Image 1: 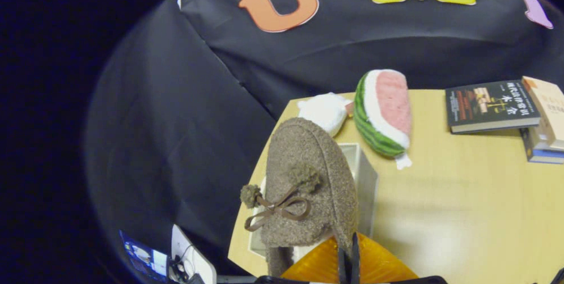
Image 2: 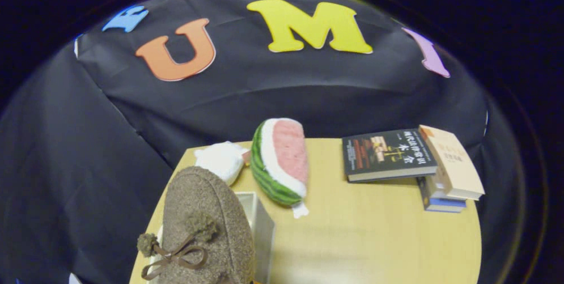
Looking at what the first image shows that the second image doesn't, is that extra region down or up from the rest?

Down

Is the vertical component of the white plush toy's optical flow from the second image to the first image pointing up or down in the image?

Up

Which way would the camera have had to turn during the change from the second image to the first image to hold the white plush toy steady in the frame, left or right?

Right

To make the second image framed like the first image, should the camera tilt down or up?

Down

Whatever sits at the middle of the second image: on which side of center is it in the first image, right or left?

Right

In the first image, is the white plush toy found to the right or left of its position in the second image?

Right

